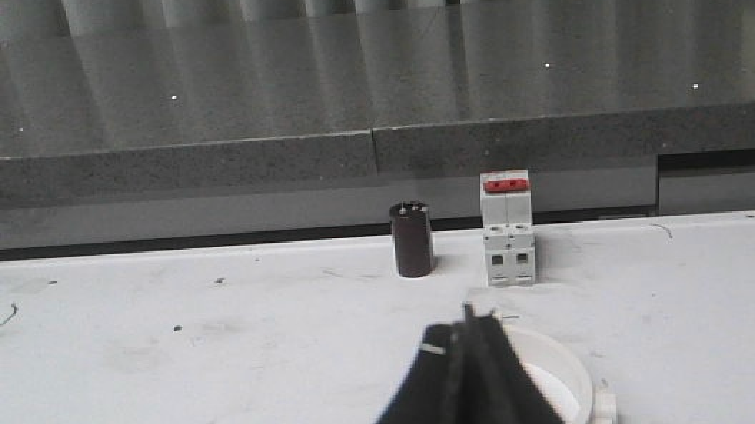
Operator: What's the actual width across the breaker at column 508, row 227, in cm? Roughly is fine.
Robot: Just about 3 cm.
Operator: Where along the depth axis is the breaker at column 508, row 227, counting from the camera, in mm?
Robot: Maybe 500 mm.
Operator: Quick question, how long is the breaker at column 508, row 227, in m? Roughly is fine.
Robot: Estimated 0.08 m.
